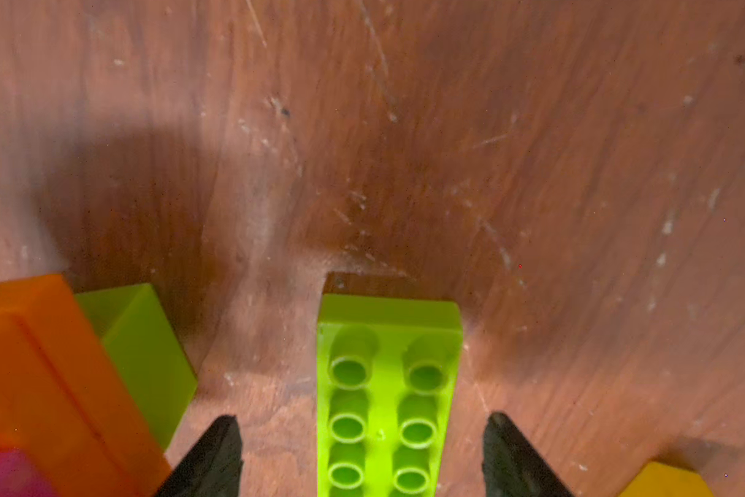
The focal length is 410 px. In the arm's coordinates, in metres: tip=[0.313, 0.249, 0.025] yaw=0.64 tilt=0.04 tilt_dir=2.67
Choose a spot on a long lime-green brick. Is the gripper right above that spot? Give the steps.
Long lime-green brick: at (385, 412)
Where the gripper would land: (369, 436)
Error right in the image ≈ 0.004 m
Error up in the image ≈ 0.006 m
Image right, in the arm's axes = (cos(yaw), sin(yaw)) = (cos(0.64), sin(0.64)) = (0.802, 0.597)
Image up, in the arm's axes = (-sin(yaw), cos(yaw)) = (-0.597, 0.802)
Move = error right × image right + error up × image up = 0.004 × (0.802, 0.597) + 0.006 × (-0.597, 0.802) = (0.000, 0.007) m
Target = tip + move = (0.313, 0.249) + (0.000, 0.007) = (0.313, 0.256) m
Length of the move = √(0.000² + 0.007²) = 0.007 m
Lined up (within 0.02 m)? 0.007 < 0.02, so yes
